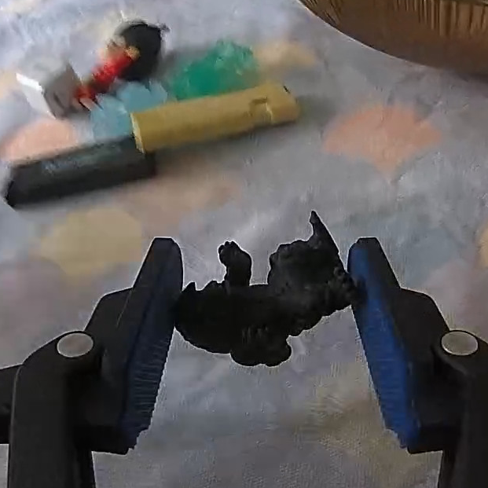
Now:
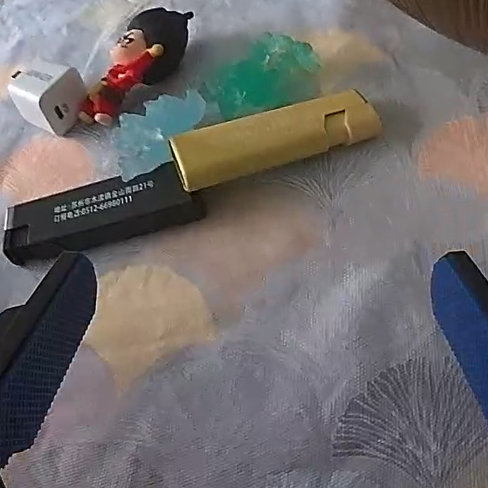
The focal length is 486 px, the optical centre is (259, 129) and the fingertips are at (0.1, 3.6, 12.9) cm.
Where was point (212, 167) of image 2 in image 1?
[158, 134]
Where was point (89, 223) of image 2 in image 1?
[66, 177]
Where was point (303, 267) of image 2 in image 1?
[219, 211]
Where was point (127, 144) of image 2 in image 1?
[103, 121]
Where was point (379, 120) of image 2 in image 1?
[298, 107]
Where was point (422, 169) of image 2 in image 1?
[328, 144]
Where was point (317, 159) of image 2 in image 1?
[244, 135]
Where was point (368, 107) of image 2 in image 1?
[289, 97]
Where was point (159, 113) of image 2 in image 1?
[128, 98]
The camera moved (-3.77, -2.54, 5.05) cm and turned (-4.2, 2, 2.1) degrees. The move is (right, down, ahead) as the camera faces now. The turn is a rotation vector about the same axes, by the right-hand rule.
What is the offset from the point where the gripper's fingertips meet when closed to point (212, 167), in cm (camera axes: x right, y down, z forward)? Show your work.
In image 1: (158, 134)
Lens distortion: small
Without the rotation = (158, 134) rotated by (4.2, -2, -2.1) degrees = (140, 102)
Shift in x = 140 - 212 = -72 px
Pixels from centre = 140 - 259 = -119 px
Depth = (focal length * move right - pixels from centre * move ahead) / shift = (486 * (-3.77) - (-119) * 5.05) / (-72) = (-1832.22 - (-600.95)) / (-72) = -1231.27 / (-72) = 17.1 cm
Right of the camera = (x - centre x) * depth / focal length = (212 - 259) * 17.1 / 486 = -1.7 cm
Down from the camera = (y - centre y) * depth / focal length = (167 - 129) * 17.1 / 486 = 1.3 cm
Offset = (right, down, depth) - fingertips = (-1.7, 1.3, 17.1) - (0.1, 3.6, 12.9) = (-1.8, -2.3, 4.2) cm
Would the fingertips close on that exact spot? no
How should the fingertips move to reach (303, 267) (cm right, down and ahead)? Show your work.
In image 1: (219, 211)
Lens distortion: small
Without the rotation = (219, 211) rotated by (4.2, -2, -2.1) degrees = (205, 177)
Shift in x = 205 - 303 = -98 px
Pixels from centre = 205 - 259 = -54 px
Depth = (focal length * move right - pixels from centre * move ahead) / shift = (486 * (-3.77) - (-54) * 5.05) / (-98) = (-1832.22 - (-272.7)) / (-98) = -1559.52 / (-98) = 15.9 cm
Right of the camera ≈ 1.5 cm
Down from the camera ≈ 4.7 cm
Offset = (right, down, depth) - fingertips = (1.5, 4.7, 15.9) - (0.1, 3.6, 12.9) = (1.4, 1.1, 3.0) cm
Would the fingertips close on that exact spot? no
